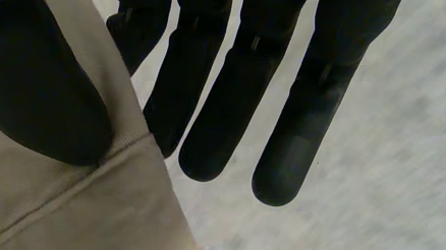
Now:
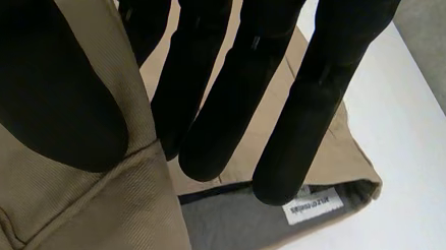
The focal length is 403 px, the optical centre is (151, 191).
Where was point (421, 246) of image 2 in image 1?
out of view
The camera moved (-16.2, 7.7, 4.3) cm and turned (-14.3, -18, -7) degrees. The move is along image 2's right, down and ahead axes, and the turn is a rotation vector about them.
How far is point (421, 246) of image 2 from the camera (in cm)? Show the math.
In image 1: out of view, so can't triangulate
Estimated depth ≈ 38.3 cm
